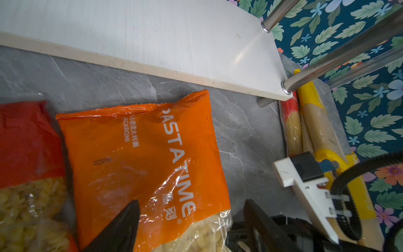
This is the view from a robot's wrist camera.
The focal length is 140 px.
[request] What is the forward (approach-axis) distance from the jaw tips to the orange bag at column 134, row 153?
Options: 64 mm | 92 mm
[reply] 64 mm
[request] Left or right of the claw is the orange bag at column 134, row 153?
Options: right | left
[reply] left
